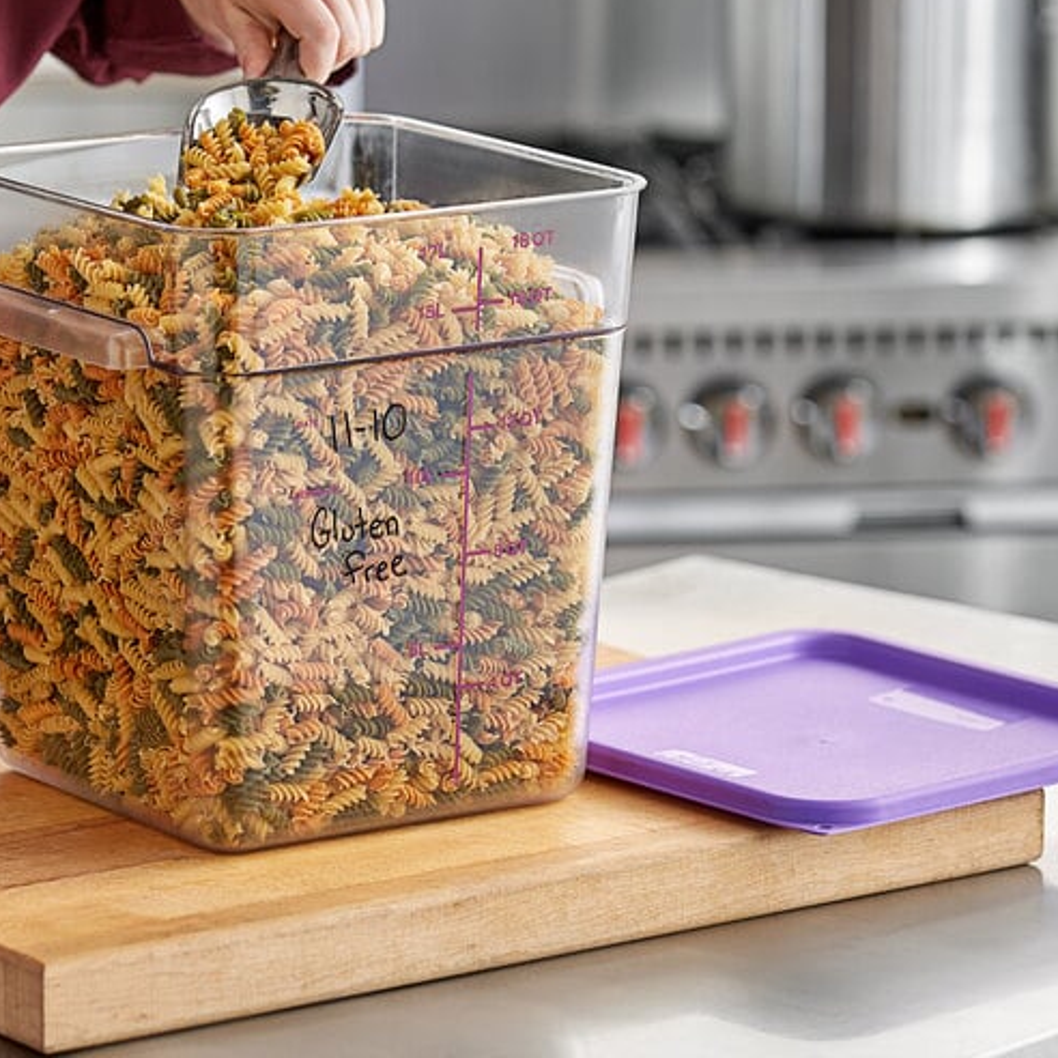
Given 5.5 ft, is the metal scoop nearer the camera than that? (Y/N)

N

Find the depth of the container handle seen at x=56, y=327. In feet, please. Just the number.

6.4

Please report the distance between the lens and the container rim. In feet, please. Just the number.

7.1

I need to know: is the spot at x=996, y=639 nearer the camera than the spot at x=575, y=229 is? (Y/N)

N

Give the depth of the spot at x=553, y=261 relative to the camera. In feet, please. Just the number.

6.6

Where along the depth axis is the spot at x=67, y=794, counting from the camera, in feet? Just the number.

6.7

